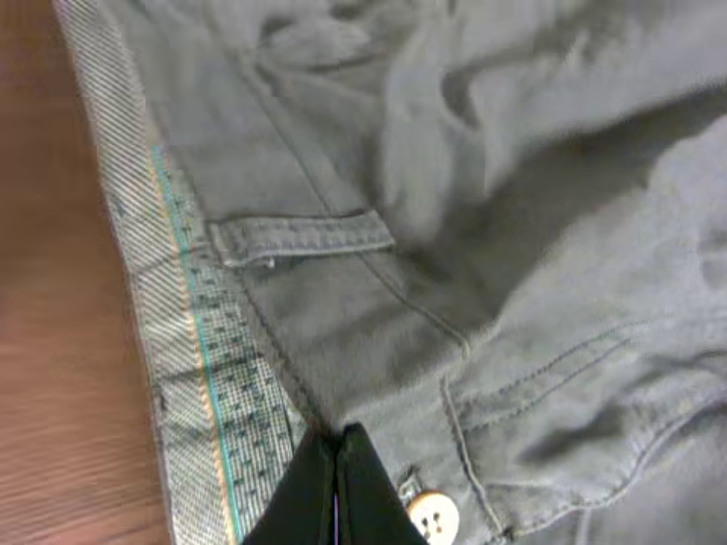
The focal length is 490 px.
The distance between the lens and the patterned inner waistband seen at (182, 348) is 18 centimeters.
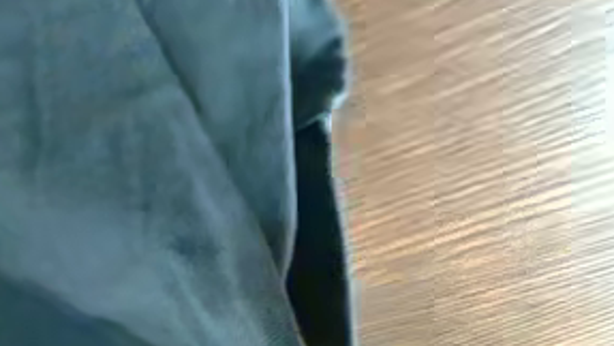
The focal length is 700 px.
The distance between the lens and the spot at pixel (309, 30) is 16 centimeters.
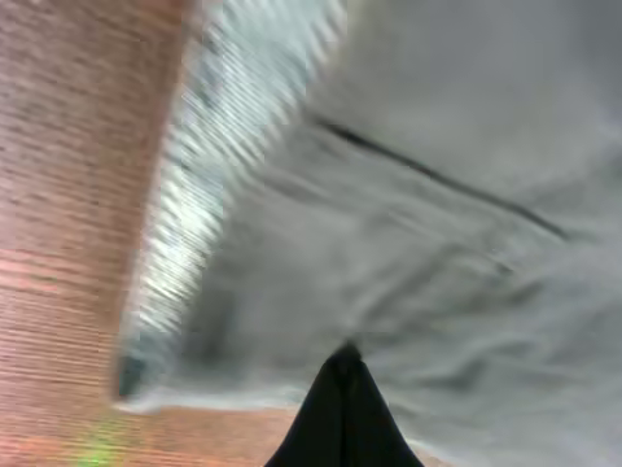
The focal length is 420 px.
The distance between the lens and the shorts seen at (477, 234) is 10 centimeters.
